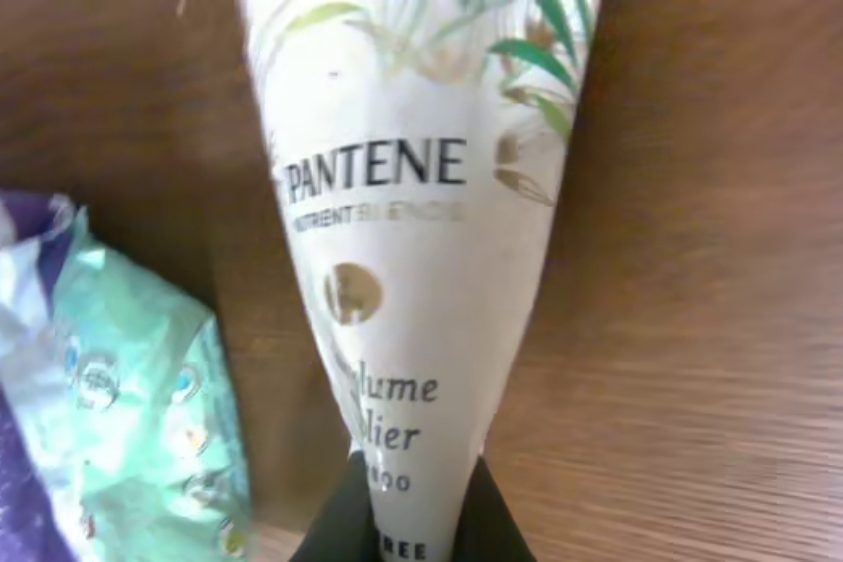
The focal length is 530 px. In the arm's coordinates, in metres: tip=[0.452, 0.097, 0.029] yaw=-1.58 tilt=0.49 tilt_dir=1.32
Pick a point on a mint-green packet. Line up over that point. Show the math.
Mint-green packet: pixel (165, 499)
Where the gripper would land: (476, 398)
Error right in the picture ≈ -0.083 m
Error up in the picture ≈ -0.042 m
Picture right, in the arm's axes = (cos(yaw), sin(yaw)) = (cos(-1.58), sin(-1.58)) = (-0.009, -1.000)
Picture up, in the arm's axes = (-sin(yaw), cos(yaw)) = (1.000, -0.009)
Move = error right × picture right + error up × picture up = -0.083 × (-0.009, -1.000) + (-0.042) × (1.000, -0.009) = (-0.041, 0.083) m
Target = tip + move = (0.452, 0.097) + (-0.041, 0.083) = (0.411, 0.180) m
Distance to move = √((-0.041)² + 0.083²) = 0.093 m
Already lined up (within 0.02 m)? 0.093 ≥ 0.02, so no
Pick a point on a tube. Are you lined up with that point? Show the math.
Tube: pixel (417, 91)
Where the gripper would land: (476, 398)
Error right in the picture ≈ 0.007 m (measured in the arm's xy plane; from this camera angle, the point appears left of the landing spot)
Error up in the picture ≈ 0.065 m
Picture right, in the arm's axes = (cos(yaw), sin(yaw)) = (cos(-1.58), sin(-1.58)) = (-0.009, -1.000)
Picture up, in the arm's axes = (-sin(yaw), cos(yaw)) = (1.000, -0.009)
Move = error right × picture right + error up × picture up = 0.007 × (-0.009, -1.000) + 0.065 × (1.000, -0.009) = (0.065, -0.008) m
Target = tip + move = (0.452, 0.097) + (0.065, -0.008) = (0.517, 0.089) m
Distance to move = √(0.065² + (-0.008)²) = 0.065 m
Lined up (within 0.02 m)? 0.065 ≥ 0.02, so no
